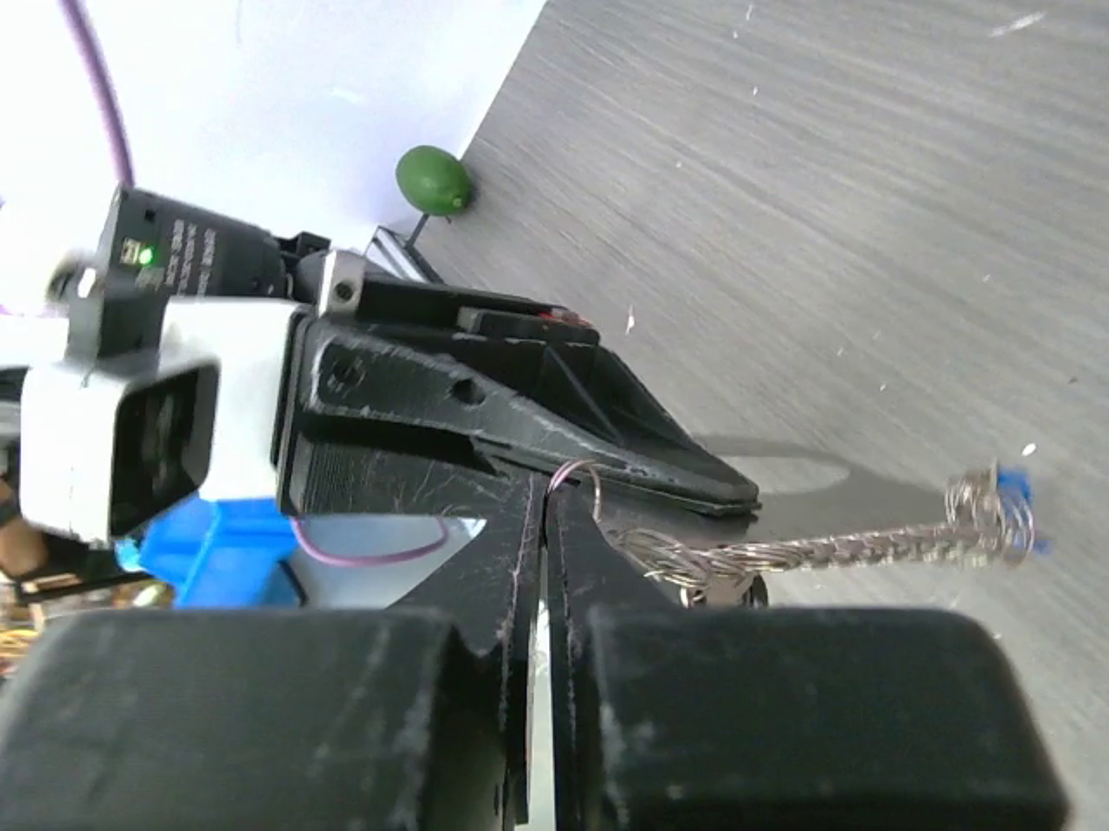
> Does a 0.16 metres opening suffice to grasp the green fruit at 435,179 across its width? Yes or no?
Yes
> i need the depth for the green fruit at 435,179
About 66.3 centimetres
